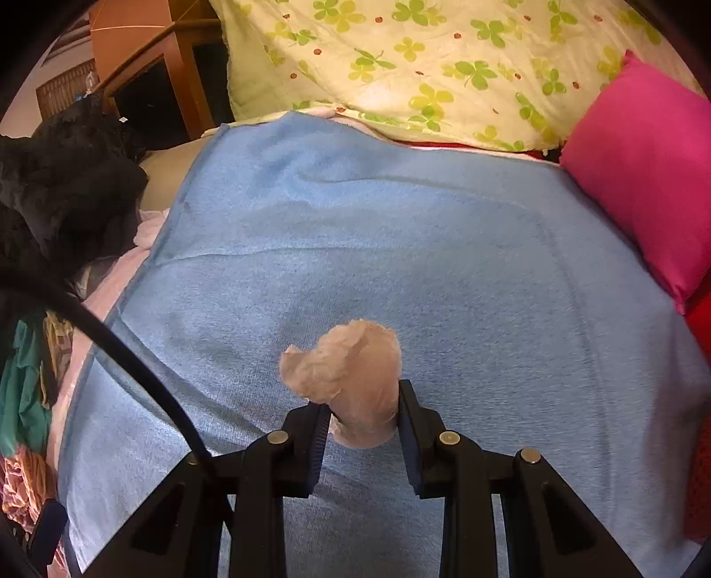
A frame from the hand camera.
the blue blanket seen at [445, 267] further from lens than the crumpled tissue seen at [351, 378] Yep.
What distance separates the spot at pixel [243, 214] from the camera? 12.8 inches.
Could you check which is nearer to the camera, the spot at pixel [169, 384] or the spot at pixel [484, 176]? The spot at pixel [169, 384].
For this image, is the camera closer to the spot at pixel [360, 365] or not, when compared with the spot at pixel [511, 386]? Yep.
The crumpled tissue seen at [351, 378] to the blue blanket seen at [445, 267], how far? 6.5 inches.
